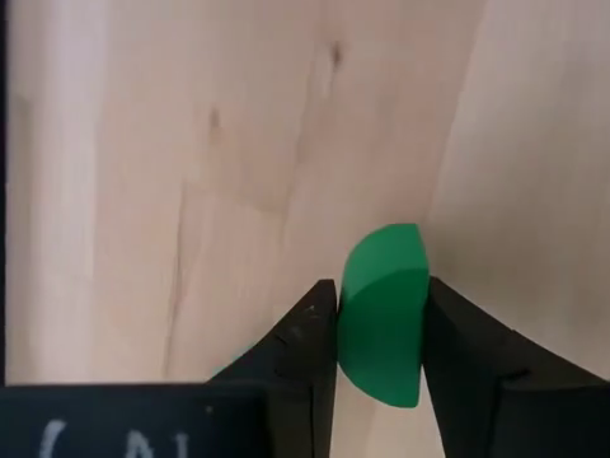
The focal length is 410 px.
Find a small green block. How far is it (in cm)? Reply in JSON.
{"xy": [381, 312], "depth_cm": 9.4}
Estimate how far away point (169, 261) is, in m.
0.159
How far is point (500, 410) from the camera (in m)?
0.060
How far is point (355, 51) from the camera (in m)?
0.119
